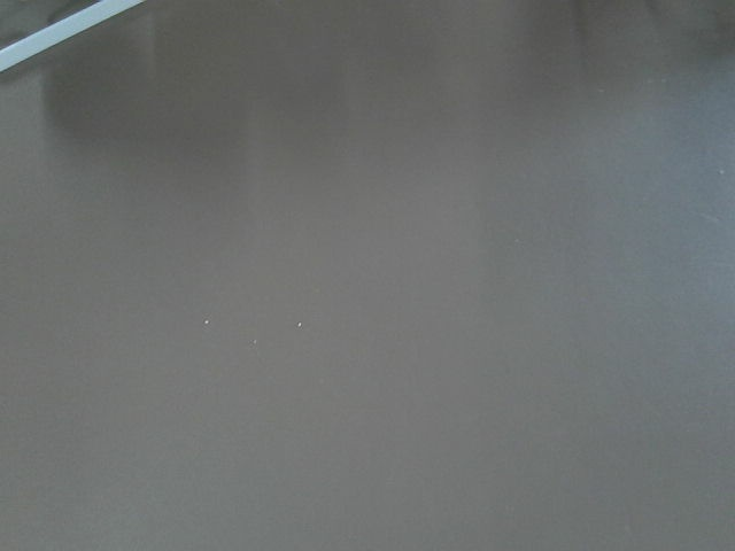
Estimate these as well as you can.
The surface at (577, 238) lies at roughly 324 mm from the camera.
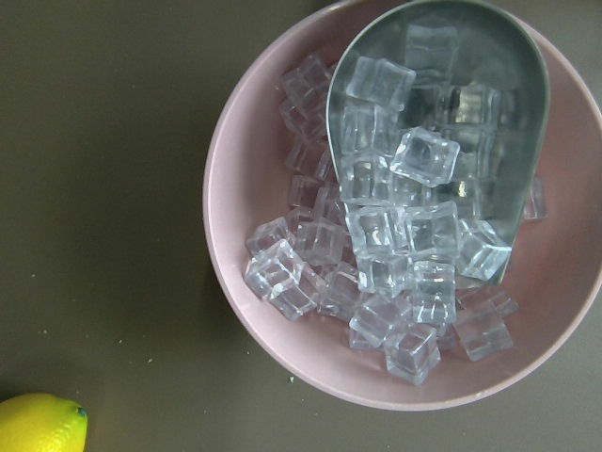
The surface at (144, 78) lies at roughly 298 mm from the camera.
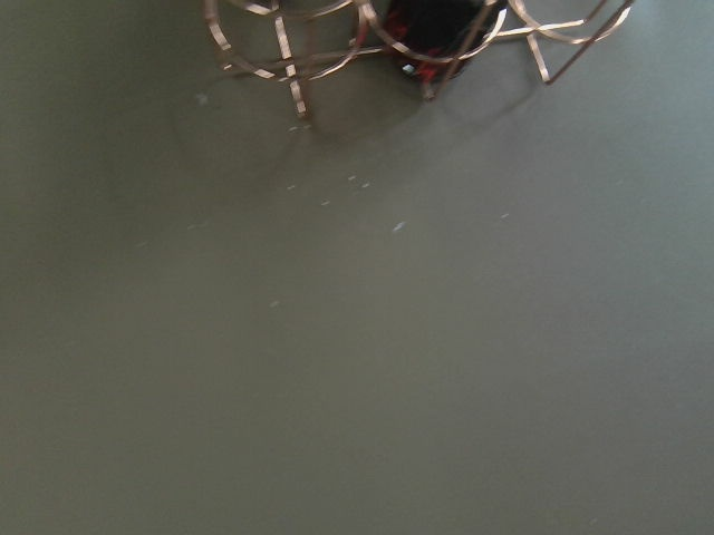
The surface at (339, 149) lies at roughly 355 mm from the camera.
